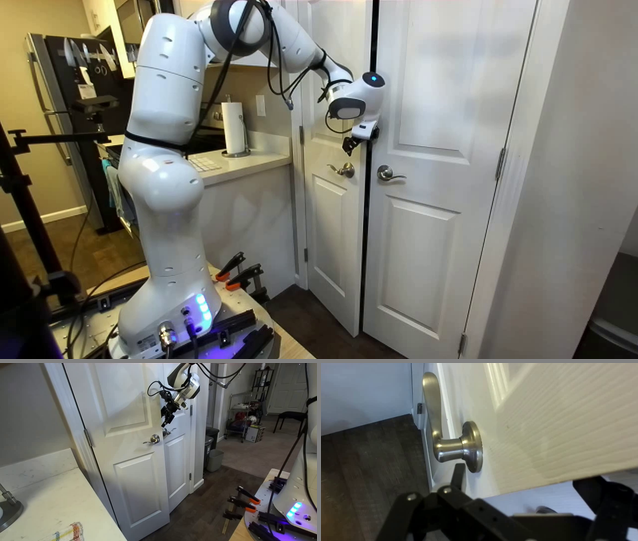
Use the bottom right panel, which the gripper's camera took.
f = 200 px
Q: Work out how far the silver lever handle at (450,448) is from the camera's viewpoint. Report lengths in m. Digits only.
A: 0.238
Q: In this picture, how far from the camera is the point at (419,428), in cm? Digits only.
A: 117.3
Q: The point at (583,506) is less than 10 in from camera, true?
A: yes
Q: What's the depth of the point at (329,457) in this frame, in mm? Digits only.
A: 1035
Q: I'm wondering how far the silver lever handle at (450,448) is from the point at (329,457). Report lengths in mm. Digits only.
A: 1078
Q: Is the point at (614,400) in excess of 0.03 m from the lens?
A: yes
